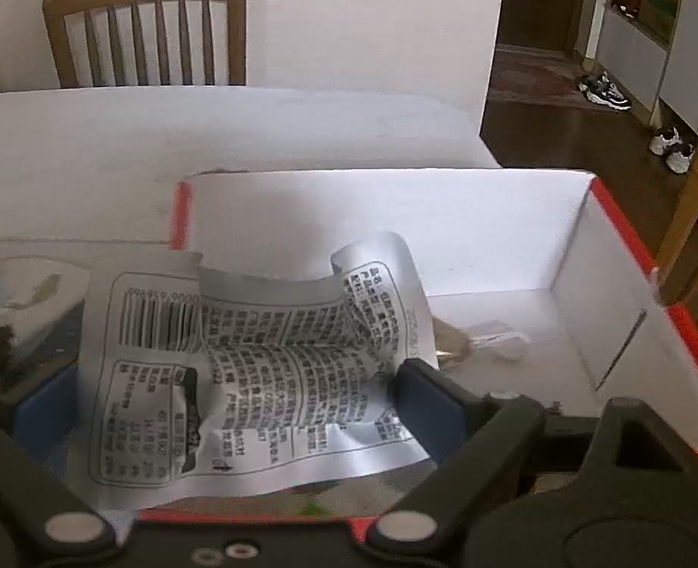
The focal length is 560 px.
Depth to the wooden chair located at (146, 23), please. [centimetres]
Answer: 112.6 cm.
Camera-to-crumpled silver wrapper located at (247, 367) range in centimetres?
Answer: 12.9 cm.
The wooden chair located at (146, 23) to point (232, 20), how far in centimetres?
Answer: 20.5 cm.
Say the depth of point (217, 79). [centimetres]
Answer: 124.0 cm.
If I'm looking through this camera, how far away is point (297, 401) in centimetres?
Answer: 13.2 cm.
